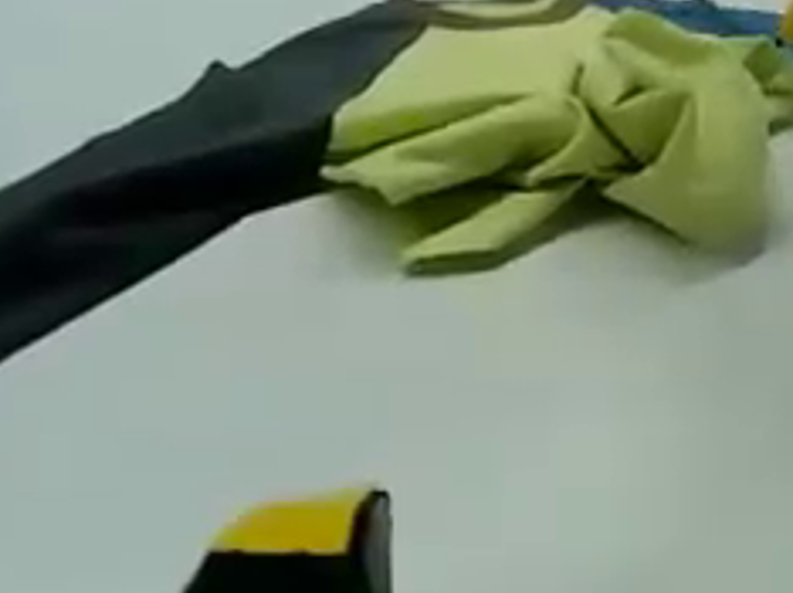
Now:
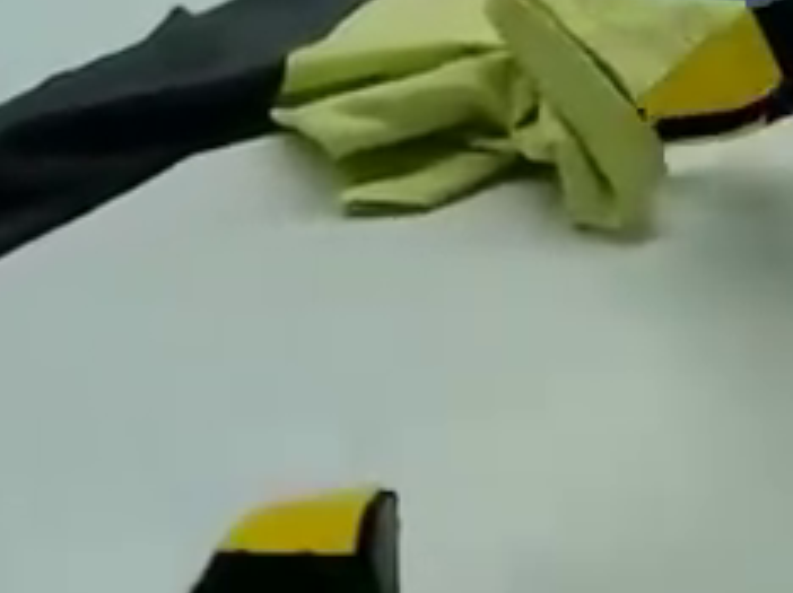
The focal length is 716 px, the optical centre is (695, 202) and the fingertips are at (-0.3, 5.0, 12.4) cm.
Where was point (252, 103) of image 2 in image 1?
[302, 161]
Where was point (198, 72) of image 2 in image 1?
[243, 131]
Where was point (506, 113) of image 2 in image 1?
[558, 150]
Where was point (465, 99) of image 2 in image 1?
[516, 139]
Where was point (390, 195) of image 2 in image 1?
[455, 245]
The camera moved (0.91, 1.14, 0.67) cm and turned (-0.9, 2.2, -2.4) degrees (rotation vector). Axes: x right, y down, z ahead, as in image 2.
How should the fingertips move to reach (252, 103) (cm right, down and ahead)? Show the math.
In image 1: (302, 161)
Lens distortion: too large to triangulate
Depth ≈ 23.9 cm
Right of the camera ≈ -17.3 cm
Down from the camera ≈ -3.8 cm
Offset = (right, down, depth) − fingertips = (-17.3, -3.8, 23.9) − (-0.3, 5.0, 12.4) = (-17.0, -8.8, 11.5) cm
Would closing now pinch that exact spot? no
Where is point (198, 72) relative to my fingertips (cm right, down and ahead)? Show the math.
In image 1: (243, 131)
Lens distortion: too large to triangulate
Depth ≈ 24.5 cm
Right of the camera ≈ -21.0 cm
Down from the camera ≈ -5.4 cm
Offset = (right, down, depth) − fingertips = (-21.0, -5.4, 24.5) − (-0.3, 5.0, 12.4) = (-20.7, -10.4, 12.1) cm
Would closing now pinch that exact spot? no
